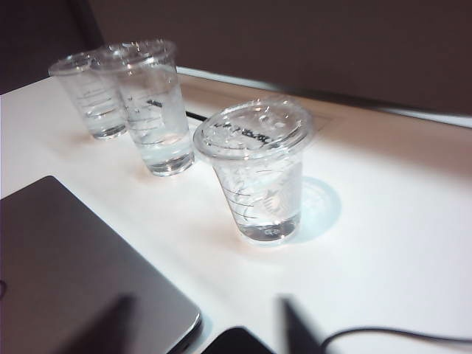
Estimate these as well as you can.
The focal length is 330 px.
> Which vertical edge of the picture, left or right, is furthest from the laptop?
Right
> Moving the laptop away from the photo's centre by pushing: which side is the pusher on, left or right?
Right
